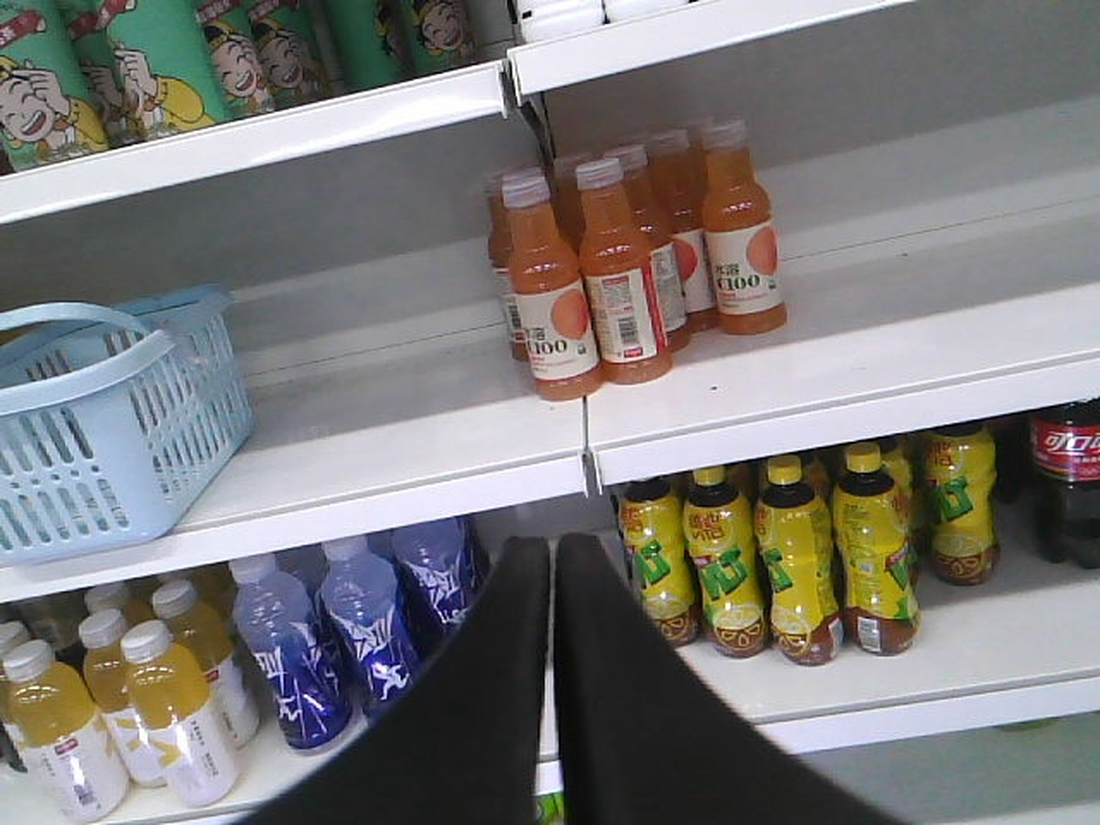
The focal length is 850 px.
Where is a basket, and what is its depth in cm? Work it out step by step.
Location: (124, 404)
Edge pixels: (105, 307), (132, 543)
Span in pixels = sqrt((132 - 105)^2 + (543 - 307)^2) = 238 px
True span ≈ 18.8 cm
Depth = focal length * true span / span in pixels = 850 * 18.8 / 238 = 67.1 cm
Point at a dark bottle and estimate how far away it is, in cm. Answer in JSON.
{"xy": [1068, 428], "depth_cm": 79.7}
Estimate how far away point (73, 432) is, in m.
0.652
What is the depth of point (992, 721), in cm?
73.6
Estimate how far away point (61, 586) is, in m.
0.717
